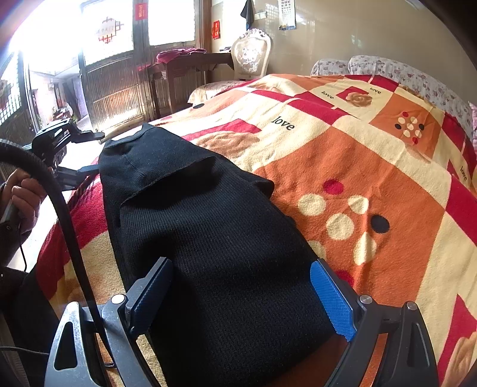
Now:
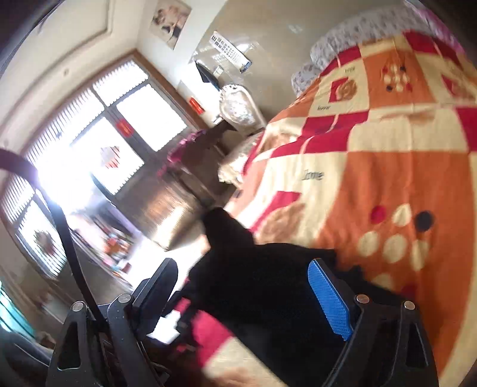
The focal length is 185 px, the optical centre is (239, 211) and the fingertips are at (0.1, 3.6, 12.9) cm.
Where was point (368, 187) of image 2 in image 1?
[335, 161]
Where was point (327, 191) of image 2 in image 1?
[289, 140]
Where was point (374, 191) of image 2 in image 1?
[340, 167]
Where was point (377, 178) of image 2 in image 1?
[349, 160]
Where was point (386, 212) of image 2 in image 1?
[343, 190]
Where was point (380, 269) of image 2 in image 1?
[317, 236]
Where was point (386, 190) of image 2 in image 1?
[353, 175]
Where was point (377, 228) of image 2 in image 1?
[327, 197]
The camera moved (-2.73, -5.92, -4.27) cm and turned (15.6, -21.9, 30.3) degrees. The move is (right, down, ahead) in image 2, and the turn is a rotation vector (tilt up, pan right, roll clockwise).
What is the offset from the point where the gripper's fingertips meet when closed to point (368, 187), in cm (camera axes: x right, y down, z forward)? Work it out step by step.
Same point in image 1: (335, 161)
Lens distortion: too large to triangulate
Depth ≈ 23.5 cm
Right of the camera ≈ 20.1 cm
Down from the camera ≈ -3.6 cm
From the fingertips = (right, down, depth) - fingertips = (20.1, -3.6, 23.5) - (0.1, 3.6, 12.9) = (20.0, -7.2, 10.6) cm
Would closing now pinch that exact spot? no
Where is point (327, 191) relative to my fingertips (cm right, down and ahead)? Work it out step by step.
Same point in image 1: (289, 140)
Lens distortion: too large to triangulate
Depth ≈ 30.2 cm
Right of the camera ≈ 15.6 cm
Down from the camera ≈ -3.5 cm
From the fingertips = (right, down, depth) - fingertips = (15.6, -3.5, 30.2) - (0.1, 3.6, 12.9) = (15.5, -7.1, 17.3) cm
Would closing now pinch that exact spot? no
